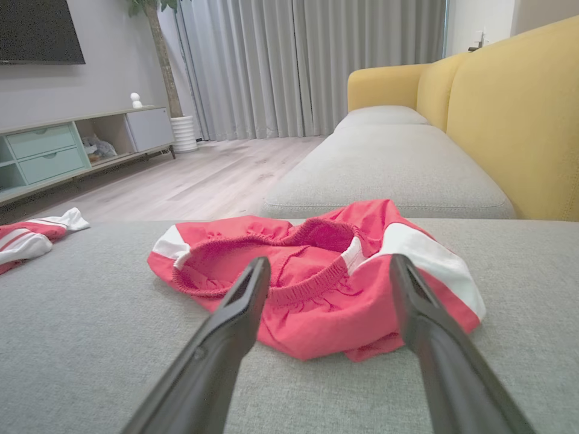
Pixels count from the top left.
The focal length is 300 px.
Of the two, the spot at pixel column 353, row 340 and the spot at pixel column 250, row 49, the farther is the spot at pixel column 250, row 49.
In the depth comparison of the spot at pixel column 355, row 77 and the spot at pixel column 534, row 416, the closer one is the spot at pixel column 534, row 416.
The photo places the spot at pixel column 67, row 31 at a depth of 2.43 m.
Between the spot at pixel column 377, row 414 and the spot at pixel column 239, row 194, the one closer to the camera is the spot at pixel column 377, row 414.
